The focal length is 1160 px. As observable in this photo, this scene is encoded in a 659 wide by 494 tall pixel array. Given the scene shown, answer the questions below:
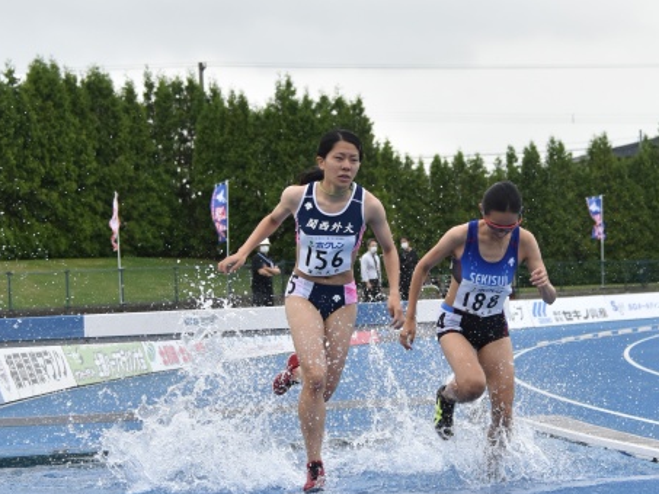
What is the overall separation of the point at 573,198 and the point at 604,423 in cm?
4411

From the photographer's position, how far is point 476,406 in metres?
9.10

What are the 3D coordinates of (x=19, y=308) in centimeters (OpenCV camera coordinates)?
(-900, 180, 3417)

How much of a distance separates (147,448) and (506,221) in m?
3.13

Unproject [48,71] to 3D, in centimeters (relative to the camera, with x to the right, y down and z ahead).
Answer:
(-1234, -772, 5161)

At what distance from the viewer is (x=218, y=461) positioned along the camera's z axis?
8465 millimetres

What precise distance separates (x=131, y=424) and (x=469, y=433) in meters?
4.79

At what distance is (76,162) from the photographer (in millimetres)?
50417

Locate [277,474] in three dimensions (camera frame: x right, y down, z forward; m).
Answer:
(-0.36, 1.59, 8.13)

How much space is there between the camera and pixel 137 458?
847 cm

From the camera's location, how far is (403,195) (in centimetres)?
5245

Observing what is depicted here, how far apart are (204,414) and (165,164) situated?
151 feet

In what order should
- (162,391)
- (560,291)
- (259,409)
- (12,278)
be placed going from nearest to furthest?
(259,409) → (162,391) → (12,278) → (560,291)

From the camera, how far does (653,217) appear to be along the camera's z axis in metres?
56.7

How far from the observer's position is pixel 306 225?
7.61 meters

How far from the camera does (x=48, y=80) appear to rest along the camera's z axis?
50982mm

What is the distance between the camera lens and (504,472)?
7.96 metres

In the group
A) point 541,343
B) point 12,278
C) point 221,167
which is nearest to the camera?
point 541,343

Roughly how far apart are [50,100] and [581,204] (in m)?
24.9

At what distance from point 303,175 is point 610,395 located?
7692 millimetres

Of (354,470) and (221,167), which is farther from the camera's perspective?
(221,167)

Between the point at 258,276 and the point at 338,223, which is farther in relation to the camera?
the point at 258,276
